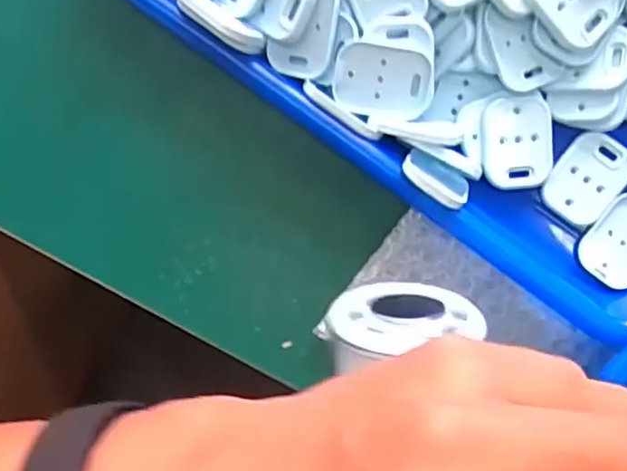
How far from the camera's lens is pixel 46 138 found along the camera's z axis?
340 mm

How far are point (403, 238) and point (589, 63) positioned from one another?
4.27 inches

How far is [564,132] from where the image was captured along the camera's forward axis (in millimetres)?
275

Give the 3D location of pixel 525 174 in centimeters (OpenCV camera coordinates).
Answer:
(9.3, -2.7, 27.3)

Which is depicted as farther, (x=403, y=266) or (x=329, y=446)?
(x=403, y=266)

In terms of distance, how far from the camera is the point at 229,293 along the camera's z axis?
12.16 inches

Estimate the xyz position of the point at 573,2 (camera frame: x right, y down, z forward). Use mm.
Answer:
(104, -93, 249)

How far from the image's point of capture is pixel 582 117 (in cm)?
26.6

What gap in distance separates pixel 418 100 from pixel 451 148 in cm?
2.5

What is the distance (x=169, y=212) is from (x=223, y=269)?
41 mm

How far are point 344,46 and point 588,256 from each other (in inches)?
5.56

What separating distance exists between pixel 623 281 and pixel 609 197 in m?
0.038

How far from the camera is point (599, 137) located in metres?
0.271

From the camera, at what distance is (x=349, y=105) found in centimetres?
26.6

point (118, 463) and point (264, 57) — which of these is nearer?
point (118, 463)

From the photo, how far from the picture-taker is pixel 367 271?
291mm

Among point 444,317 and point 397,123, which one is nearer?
point 444,317

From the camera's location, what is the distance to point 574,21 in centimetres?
24.9

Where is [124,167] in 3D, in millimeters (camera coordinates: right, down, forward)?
(-97, -35, 328)

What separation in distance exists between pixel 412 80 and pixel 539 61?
0.056 meters

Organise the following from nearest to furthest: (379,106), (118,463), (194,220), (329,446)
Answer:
1. (329,446)
2. (118,463)
3. (379,106)
4. (194,220)

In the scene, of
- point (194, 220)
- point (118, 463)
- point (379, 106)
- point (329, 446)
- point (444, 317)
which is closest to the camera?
point (329, 446)

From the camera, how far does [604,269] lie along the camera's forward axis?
275 mm
